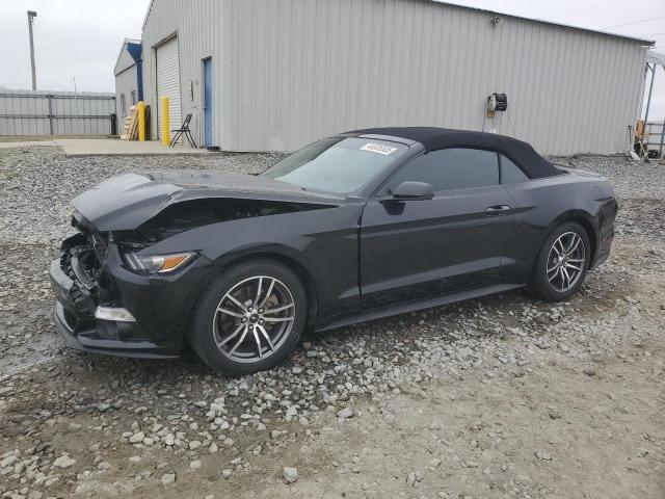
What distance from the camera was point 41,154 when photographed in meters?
11.6

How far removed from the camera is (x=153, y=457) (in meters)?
2.48

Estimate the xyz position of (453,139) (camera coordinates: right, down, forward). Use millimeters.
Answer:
(907, -821, 4098)

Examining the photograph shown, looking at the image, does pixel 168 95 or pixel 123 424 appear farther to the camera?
pixel 168 95

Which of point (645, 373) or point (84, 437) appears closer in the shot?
point (84, 437)

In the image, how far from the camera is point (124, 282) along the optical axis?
281 centimetres

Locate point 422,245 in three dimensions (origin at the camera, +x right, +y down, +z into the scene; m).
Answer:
(0.61, -0.02, 3.71)

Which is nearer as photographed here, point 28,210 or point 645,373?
point 645,373

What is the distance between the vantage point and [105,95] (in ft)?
96.4

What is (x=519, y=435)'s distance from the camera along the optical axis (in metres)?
2.77

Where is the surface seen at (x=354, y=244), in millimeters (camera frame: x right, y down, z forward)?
(139, -29, 3408)

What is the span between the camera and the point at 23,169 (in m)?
9.80

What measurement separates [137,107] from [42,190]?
1305 cm

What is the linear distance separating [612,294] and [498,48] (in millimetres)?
12017

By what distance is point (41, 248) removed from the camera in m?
5.64

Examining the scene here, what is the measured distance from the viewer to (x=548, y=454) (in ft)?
8.58

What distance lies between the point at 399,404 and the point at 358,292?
0.78 m

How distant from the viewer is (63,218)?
699 cm

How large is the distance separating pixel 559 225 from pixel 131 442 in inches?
141

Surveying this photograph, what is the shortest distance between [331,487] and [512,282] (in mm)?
2569

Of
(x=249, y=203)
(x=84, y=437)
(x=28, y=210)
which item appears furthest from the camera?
(x=28, y=210)

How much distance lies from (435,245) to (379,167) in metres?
0.66

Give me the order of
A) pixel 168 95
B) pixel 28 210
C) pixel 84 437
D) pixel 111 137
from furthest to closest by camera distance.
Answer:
pixel 111 137 → pixel 168 95 → pixel 28 210 → pixel 84 437
